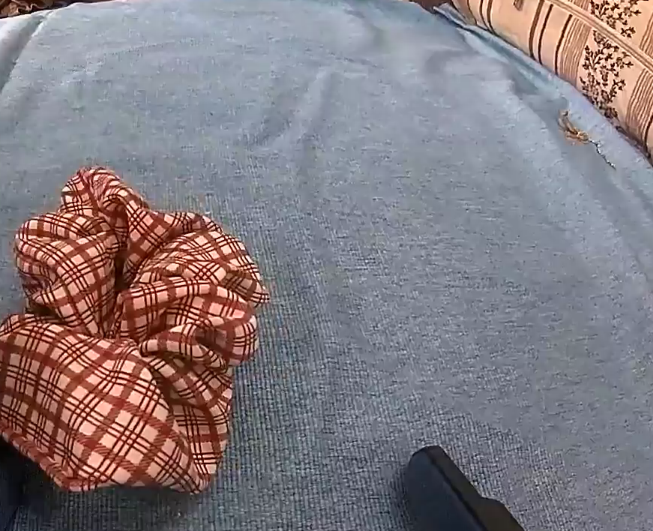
> Length of the straight line joining the spot at 88,152 and the spot at 285,517 (cm)? Leave out the unit.
16.0
> Taking depth into account, what's the distance between the spot at 65,270 and the spot at 355,346 (cm)? Leave out the unit.
8.3
> Does the spot at 308,239 or the spot at 65,270 sit farther from the camera?
spot at 308,239
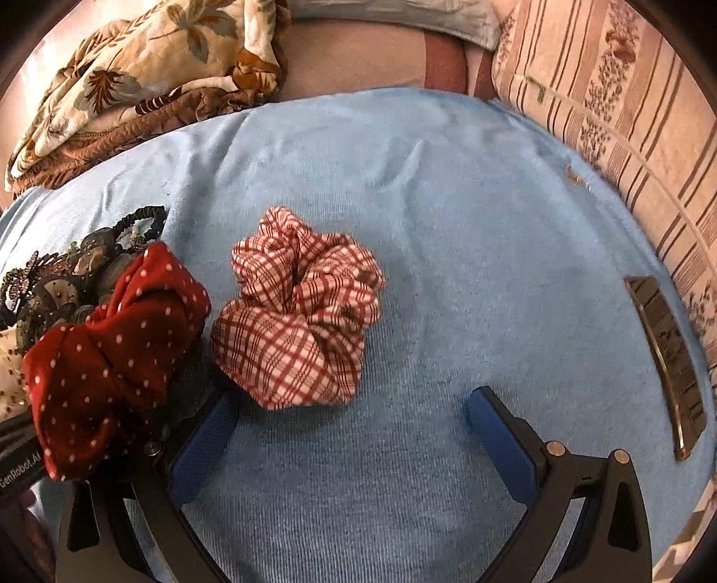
> Length of the straight line joining the spot at 441,173 and the spot at 492,398 (cm)? Leave out the unit.
17.8
> Taking depth into account, what's the distance between the spot at 312,256 and the spot at 205,207 (cm)? Leave out the unit.
12.1
> Does the spot at 205,207 or the spot at 263,378 sit farther from the camera?
spot at 205,207
